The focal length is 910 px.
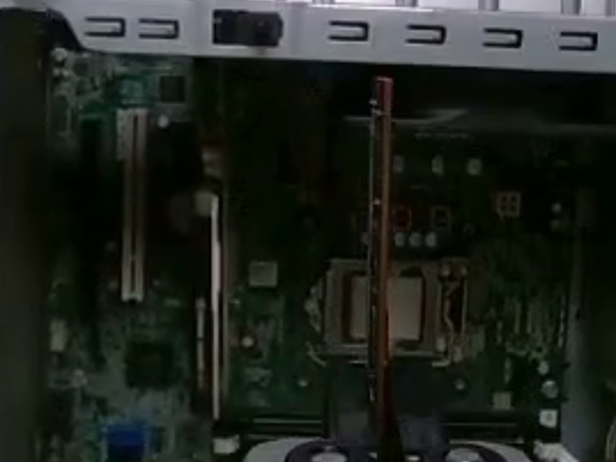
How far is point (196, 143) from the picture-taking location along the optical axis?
41.1cm

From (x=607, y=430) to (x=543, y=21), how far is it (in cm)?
26.7

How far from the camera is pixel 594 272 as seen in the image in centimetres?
42.8

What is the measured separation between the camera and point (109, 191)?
415 mm

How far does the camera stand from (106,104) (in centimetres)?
40.8

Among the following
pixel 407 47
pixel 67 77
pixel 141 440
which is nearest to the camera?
pixel 407 47

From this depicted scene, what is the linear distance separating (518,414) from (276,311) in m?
0.127

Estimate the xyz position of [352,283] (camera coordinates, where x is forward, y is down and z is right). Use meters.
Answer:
(0.425, 0.024, 0.021)

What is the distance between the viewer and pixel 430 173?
42.2 cm

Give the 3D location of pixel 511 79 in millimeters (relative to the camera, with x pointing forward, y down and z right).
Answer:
(294, -50, 66)

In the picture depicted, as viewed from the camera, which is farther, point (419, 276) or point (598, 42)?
point (419, 276)

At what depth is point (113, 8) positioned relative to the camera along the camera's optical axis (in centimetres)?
24.9

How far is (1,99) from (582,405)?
31.7 centimetres

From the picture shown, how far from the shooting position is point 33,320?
38.3 cm

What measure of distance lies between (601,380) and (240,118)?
0.717 feet

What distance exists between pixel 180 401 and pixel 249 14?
23.7 centimetres

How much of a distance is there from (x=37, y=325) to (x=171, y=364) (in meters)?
0.066

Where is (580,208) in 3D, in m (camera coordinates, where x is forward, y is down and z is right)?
(0.432, -0.011, 0.129)

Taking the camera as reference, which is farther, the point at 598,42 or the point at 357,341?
the point at 357,341

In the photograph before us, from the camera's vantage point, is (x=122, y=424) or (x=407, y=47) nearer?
(x=407, y=47)

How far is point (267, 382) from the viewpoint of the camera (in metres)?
0.438

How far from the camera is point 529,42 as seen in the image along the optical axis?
257mm

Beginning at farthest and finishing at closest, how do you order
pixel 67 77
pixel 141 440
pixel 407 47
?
pixel 141 440 → pixel 67 77 → pixel 407 47
